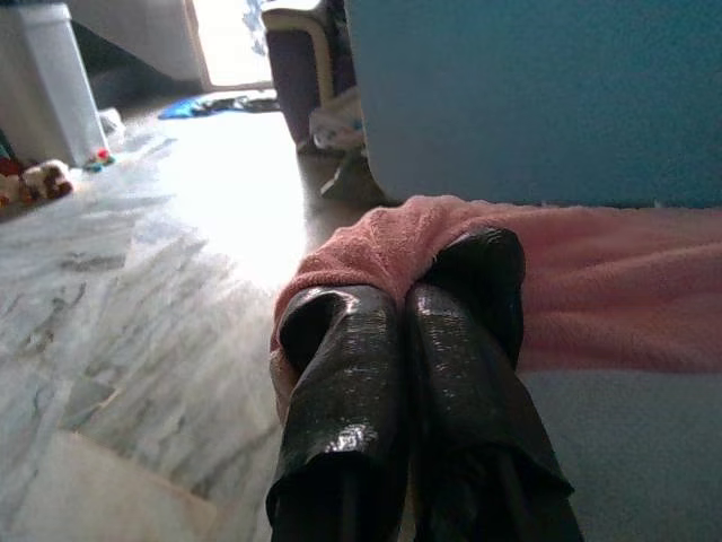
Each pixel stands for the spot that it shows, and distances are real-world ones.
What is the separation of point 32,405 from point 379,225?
945mm

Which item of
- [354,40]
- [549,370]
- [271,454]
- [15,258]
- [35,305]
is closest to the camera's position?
[549,370]

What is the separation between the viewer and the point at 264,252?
1.178m

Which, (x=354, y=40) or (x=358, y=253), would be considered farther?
(x=354, y=40)

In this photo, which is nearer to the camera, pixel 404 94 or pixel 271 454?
pixel 404 94

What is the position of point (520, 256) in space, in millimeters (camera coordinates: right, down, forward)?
(31, -3, 94)

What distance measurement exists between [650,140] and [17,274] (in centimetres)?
134.5

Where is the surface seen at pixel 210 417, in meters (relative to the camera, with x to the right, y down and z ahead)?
(-0.262, 0.242, 0.771)

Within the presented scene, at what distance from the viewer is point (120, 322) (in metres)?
0.971

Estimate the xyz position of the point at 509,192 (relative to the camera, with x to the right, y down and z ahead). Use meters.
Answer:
(0.113, -0.063, 0.364)

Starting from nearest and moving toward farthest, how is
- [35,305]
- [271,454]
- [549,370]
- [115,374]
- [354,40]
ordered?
[549,370] → [354,40] → [271,454] → [115,374] → [35,305]

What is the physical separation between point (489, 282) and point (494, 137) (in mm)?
287

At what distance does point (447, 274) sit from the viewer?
0.094m

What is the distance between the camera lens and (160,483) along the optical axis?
0.679 metres

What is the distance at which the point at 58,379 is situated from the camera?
33.47 inches

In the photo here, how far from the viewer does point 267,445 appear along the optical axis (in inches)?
28.47

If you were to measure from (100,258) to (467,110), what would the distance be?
1144 millimetres

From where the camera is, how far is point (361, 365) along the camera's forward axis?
2.46 inches

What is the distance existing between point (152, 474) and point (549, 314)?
2.460ft

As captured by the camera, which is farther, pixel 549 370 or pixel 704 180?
pixel 704 180

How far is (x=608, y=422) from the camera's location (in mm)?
94

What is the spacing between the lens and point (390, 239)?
0.351 feet

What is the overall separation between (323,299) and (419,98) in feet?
0.944
